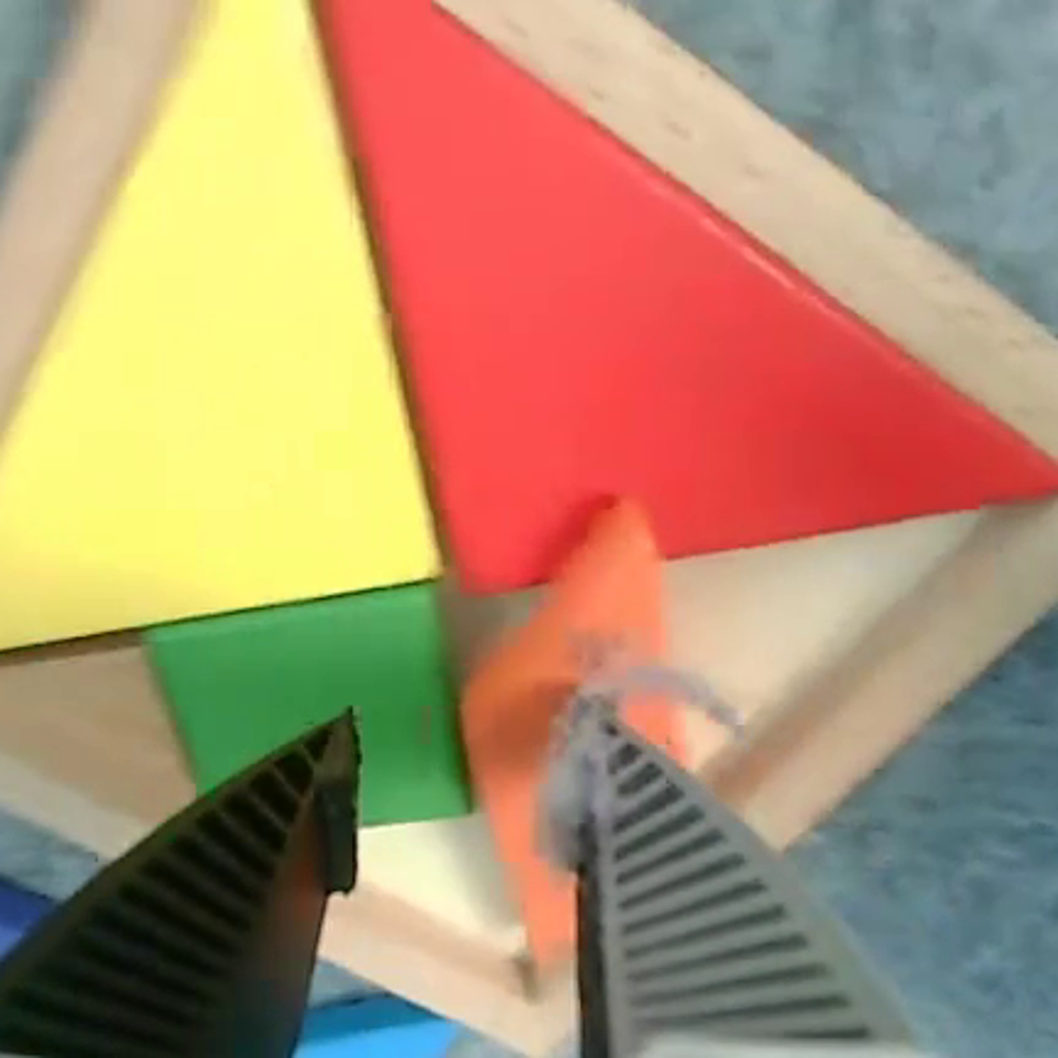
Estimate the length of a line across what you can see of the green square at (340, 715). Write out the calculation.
True span ≈ 3.6 cm
Opposite edges: (179, 741), (452, 698)
Span in pixels = √((452 - 179)² + (741 - 698)²) = 276 px
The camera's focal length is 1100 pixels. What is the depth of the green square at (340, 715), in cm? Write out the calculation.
Depth = focal length · true span / span in pixels = 1100 · 3.6 / 276 = 14.3 cm
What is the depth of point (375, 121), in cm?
10.6
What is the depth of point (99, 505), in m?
0.126
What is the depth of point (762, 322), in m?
0.114
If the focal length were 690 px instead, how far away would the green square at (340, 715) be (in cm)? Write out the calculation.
Depth = focal length · true span / span in pixels = 690 · 3.6 / 276 = 9.0 cm
